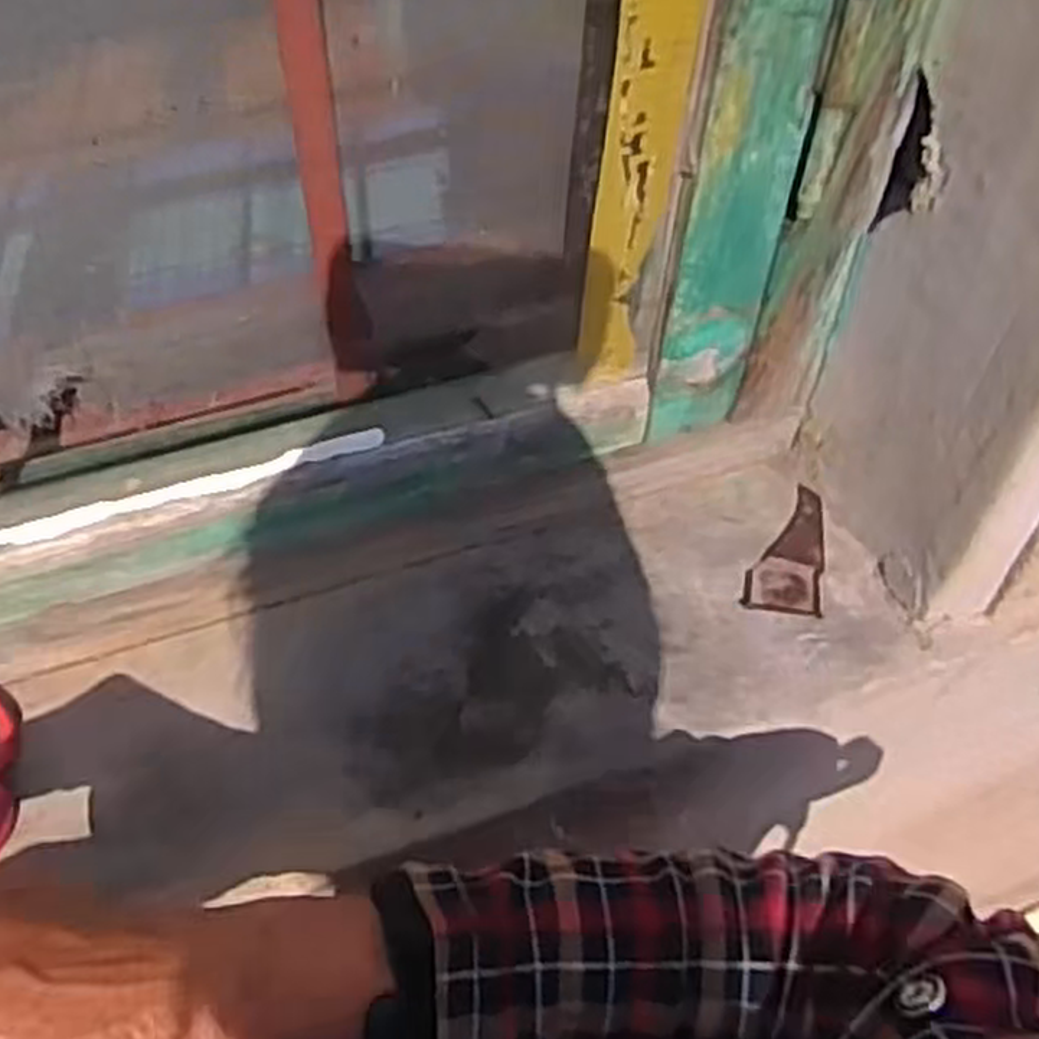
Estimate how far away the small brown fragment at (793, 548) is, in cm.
51.7
